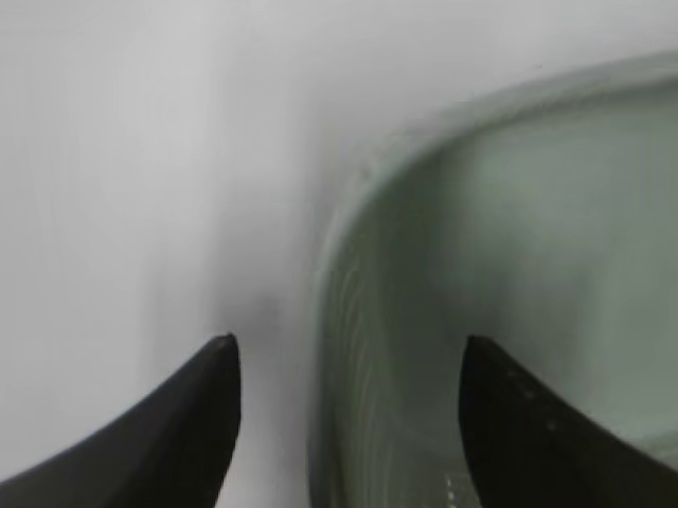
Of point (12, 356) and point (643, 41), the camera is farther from point (12, 356).
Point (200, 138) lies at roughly 6.4 inches from the camera.
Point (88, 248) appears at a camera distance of 6.7 inches.
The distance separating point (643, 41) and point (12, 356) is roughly 8.9 inches.
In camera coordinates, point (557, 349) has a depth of 6.8 inches.
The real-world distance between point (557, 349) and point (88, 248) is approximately 6.2 inches.
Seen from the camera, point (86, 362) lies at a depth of 7.1 inches.
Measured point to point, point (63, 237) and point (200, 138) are 2.2 inches apart.
